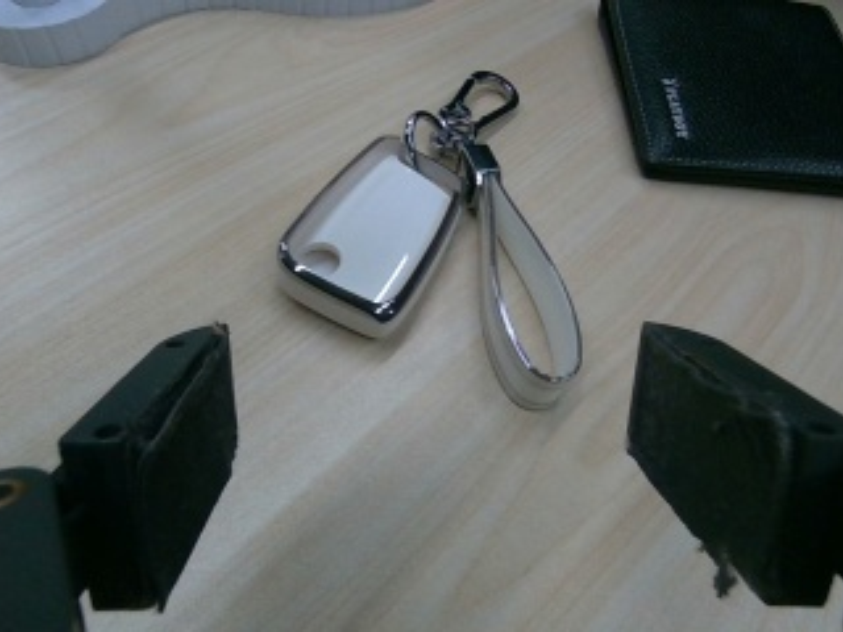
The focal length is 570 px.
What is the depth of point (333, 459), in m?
0.140
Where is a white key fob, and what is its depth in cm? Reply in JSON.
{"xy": [359, 248], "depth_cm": 16.4}
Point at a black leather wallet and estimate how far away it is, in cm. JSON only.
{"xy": [757, 111], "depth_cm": 21.3}
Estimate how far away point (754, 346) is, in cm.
17.0
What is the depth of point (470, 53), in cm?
24.3
